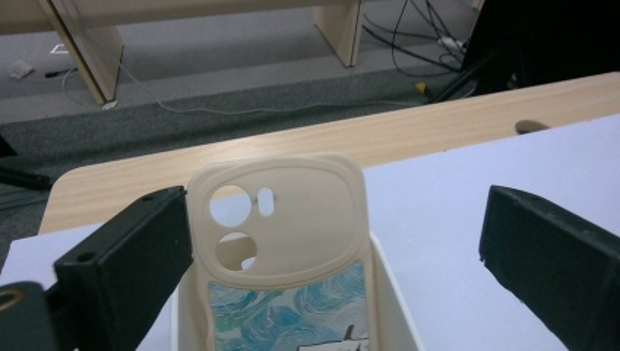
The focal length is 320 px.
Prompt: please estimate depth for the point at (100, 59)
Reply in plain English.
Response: Roughly 1.41 metres from the viewpoint.

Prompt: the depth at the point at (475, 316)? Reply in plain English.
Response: 0.23 metres.

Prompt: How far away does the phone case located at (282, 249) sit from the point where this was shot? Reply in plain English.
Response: Roughly 0.15 metres.

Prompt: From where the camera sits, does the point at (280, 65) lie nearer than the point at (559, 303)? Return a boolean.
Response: False

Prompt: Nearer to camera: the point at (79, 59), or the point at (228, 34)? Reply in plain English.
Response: The point at (79, 59) sits closer.

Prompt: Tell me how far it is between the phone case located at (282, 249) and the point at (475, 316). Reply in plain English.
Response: Looks like 0.17 metres.

